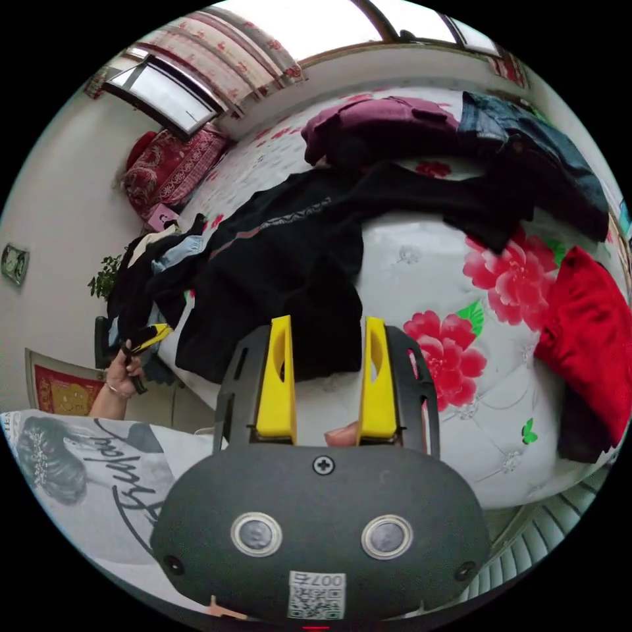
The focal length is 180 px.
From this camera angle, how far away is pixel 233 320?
44.1cm

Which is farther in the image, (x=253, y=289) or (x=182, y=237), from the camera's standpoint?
(x=182, y=237)

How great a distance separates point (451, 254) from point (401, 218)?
131 millimetres

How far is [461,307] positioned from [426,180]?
0.295 meters

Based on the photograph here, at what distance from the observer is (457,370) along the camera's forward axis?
22.7cm

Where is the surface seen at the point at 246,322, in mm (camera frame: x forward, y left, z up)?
(422, 164, 0)

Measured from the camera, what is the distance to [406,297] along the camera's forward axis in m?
0.293

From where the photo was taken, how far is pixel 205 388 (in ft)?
1.536

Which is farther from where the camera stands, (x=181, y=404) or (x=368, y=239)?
(x=181, y=404)

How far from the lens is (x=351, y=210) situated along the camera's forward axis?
36.7 centimetres

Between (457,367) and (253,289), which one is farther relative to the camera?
(253,289)

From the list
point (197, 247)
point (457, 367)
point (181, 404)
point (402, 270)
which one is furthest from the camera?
point (181, 404)

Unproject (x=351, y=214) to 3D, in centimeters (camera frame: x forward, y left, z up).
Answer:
(37.0, -8.0, 24.3)

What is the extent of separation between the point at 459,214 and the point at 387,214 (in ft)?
0.512

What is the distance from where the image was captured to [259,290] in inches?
16.43

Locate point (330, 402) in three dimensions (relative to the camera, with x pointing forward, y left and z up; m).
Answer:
(0.299, -0.025, -0.136)

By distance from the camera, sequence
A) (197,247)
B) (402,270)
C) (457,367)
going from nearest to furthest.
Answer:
(457,367)
(402,270)
(197,247)

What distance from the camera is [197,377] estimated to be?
49.4cm

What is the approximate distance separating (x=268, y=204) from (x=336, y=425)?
62.7 centimetres

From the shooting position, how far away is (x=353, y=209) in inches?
14.29

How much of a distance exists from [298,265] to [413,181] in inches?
12.97

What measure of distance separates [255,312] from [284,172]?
626mm

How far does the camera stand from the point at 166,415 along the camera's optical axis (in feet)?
6.760
